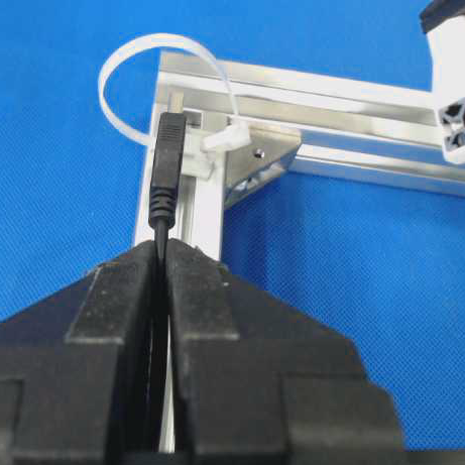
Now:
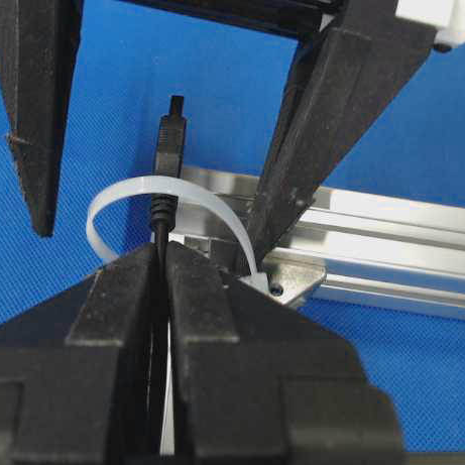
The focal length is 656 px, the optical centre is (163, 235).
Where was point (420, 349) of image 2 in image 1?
[385, 214]
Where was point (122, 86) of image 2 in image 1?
[124, 0]
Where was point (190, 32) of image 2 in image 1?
out of view
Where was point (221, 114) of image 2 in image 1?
[213, 23]
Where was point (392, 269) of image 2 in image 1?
[359, 137]
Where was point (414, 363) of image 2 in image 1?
[379, 225]
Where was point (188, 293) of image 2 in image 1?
on the gripper
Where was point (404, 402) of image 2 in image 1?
[370, 256]
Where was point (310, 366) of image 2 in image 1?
on the gripper
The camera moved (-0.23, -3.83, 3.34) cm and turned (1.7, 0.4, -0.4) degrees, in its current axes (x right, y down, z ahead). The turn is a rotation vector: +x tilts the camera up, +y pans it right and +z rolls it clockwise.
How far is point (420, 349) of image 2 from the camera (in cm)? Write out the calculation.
In image 1: (385, 214)
Lens distortion: small
Without the rotation = (385, 214) rotated by (-1.7, -0.4, 0.4) degrees = (380, 235)
Parallax in y = 235 - 349 = -114 px
Pixels from centre = 235 - 235 = 0 px
Depth = (focal length · move down - pixels from centre · move ahead) / parallax = (656 · (-3.83) - 0 · 3.34) / (-114) = (-2512.48 - 0) / (-114) = -2512.48 / (-114) = 22.0 cm
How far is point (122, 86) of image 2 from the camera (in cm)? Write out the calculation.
In image 1: (124, 0)
Lens distortion: small
Without the rotation = (124, 0) rotated by (-1.7, -0.4, 0.4) degrees = (121, 21)
Parallax in y = 21 - 86 = -65 px
Pixels from centre = 21 - 235 = -214 px
Depth = (focal length · move down - pixels from centre · move ahead) / parallax = (656 · (-3.83) - (-214) · 3.34) / (-65) = (-2512.48 - (-714.76)) / (-65) = -1797.72 / (-65) = 27.7 cm
